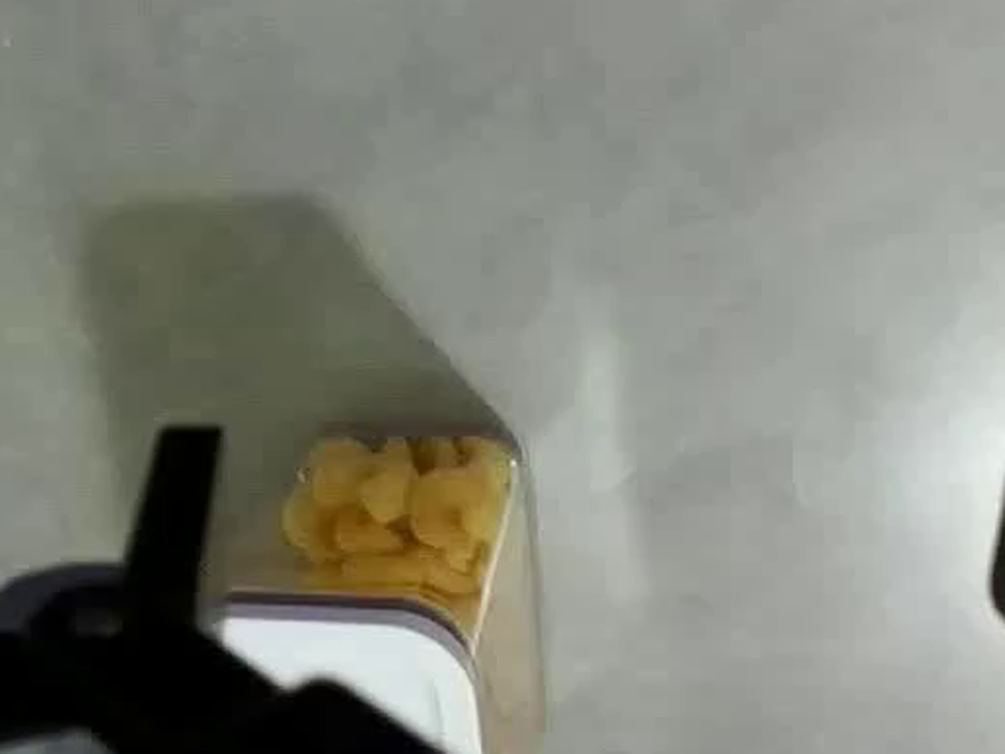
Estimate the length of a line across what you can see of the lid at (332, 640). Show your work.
Physical span ≈ 7.4 cm
Edges: (249, 602), (479, 708)
Span in the image = √((479 − 249)² + (708 − 602)²) = 253 px
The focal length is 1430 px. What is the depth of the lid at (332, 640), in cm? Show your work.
Depth = focal length × physical span ÷ span in the image = 1430 × 7.4 ÷ 253 = 41.8 cm
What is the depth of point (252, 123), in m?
0.541
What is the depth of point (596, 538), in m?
0.563
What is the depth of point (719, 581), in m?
0.556
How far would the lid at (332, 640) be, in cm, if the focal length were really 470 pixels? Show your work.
Depth = focal length × physical span ÷ span in the image = 470 × 7.4 ÷ 253 = 13.7 cm
